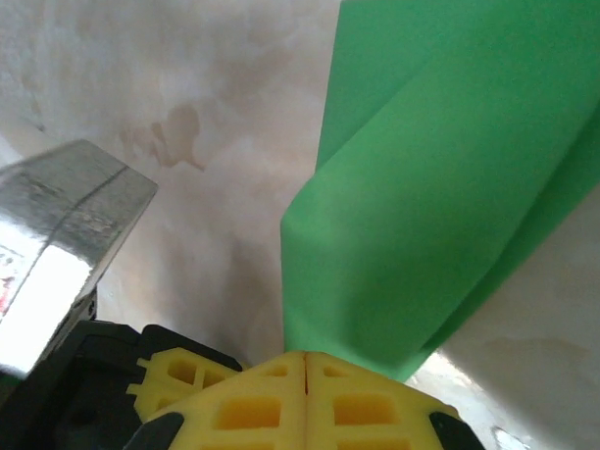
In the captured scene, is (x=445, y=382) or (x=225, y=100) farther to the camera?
(x=225, y=100)

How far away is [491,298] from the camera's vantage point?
0.289 ft

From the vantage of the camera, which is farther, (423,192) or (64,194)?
(423,192)

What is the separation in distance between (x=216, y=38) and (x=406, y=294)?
11.3cm

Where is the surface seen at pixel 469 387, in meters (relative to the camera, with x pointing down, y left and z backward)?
(0.040, -0.042, -0.094)

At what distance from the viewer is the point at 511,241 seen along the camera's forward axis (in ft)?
0.28

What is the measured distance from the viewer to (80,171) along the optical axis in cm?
8.4

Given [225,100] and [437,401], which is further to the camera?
[225,100]

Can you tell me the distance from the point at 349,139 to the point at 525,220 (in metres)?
0.05

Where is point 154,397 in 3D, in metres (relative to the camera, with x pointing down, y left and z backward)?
(0.050, 0.042, -0.111)

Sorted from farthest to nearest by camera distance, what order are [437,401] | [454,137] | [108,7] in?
1. [108,7]
2. [454,137]
3. [437,401]

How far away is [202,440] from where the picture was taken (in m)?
0.06

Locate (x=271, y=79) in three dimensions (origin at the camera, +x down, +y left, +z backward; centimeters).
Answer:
(-4.7, 0.9, -12.6)

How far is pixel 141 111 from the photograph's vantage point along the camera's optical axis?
0.613ft

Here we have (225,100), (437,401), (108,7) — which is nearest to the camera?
(437,401)

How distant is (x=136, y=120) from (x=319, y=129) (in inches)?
4.61

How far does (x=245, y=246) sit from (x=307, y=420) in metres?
0.09

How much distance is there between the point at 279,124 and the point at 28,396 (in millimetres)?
104

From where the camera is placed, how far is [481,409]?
0.09 metres

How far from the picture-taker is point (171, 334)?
5.48 inches

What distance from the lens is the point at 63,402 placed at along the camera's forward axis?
4.16 inches

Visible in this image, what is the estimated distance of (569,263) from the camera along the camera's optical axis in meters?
0.08
